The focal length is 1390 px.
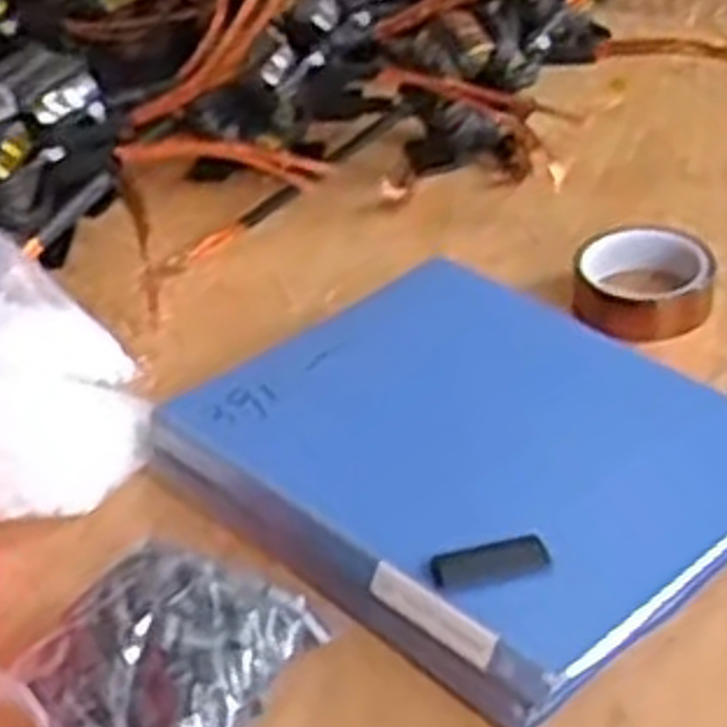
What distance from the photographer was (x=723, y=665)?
2.217ft

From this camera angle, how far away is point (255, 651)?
0.663 meters

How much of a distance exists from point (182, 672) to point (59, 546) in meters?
0.164

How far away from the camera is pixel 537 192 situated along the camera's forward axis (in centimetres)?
102.8

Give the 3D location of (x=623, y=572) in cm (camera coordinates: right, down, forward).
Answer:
(13.3, 10.7, 69.7)

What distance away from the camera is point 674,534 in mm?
727

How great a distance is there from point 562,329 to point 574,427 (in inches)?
3.60

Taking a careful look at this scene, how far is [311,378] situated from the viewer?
0.827 m

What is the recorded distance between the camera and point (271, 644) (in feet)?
2.195

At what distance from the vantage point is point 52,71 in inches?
41.96

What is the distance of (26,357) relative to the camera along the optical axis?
864 millimetres

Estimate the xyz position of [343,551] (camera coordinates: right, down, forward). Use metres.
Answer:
(-0.010, 0.097, 0.715)

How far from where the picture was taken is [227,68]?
39.21 inches

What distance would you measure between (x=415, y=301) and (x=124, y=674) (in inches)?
12.74

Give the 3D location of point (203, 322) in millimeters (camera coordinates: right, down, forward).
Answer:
(-105, -26, 944)
